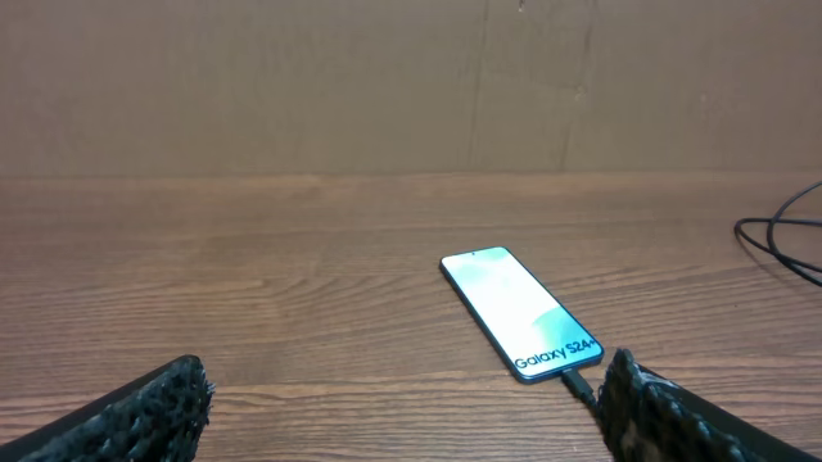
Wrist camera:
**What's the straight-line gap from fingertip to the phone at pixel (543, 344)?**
25.0 cm

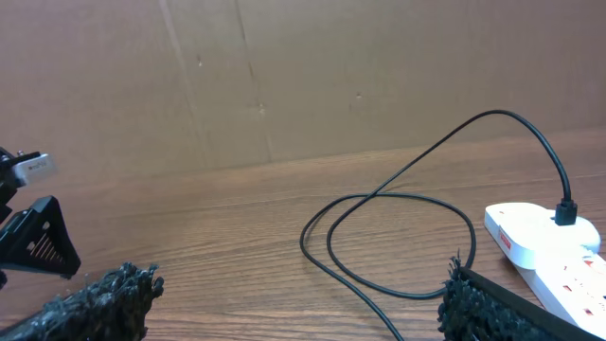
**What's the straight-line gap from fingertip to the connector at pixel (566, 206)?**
28.6 cm

